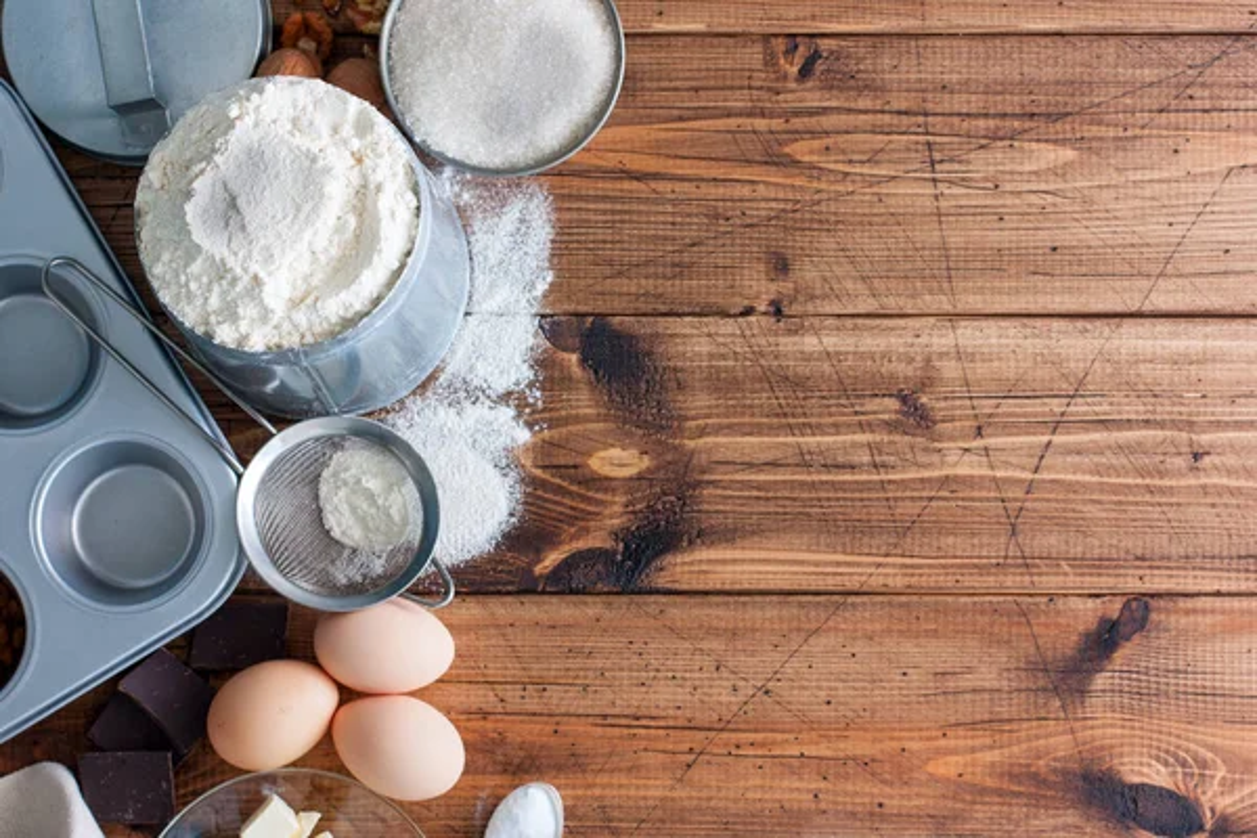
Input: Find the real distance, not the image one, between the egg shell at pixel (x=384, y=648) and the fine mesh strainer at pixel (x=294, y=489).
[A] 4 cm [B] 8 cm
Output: B
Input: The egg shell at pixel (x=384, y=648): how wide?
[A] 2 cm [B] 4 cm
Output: B
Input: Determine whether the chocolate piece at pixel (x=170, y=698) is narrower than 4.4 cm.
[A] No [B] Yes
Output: B
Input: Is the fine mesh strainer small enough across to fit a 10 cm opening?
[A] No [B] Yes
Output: B
